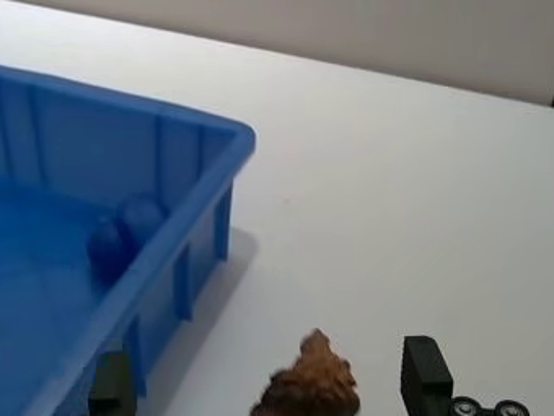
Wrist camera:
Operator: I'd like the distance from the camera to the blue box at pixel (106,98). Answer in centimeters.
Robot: ~32.6 cm
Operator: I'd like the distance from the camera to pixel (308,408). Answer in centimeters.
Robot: ~19.9 cm
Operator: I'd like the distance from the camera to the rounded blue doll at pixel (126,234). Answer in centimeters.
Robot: ~29.8 cm
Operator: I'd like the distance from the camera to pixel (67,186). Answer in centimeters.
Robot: ~36.4 cm
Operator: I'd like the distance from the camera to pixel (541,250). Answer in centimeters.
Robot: ~38.7 cm
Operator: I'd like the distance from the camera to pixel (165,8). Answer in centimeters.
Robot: ~58.9 cm
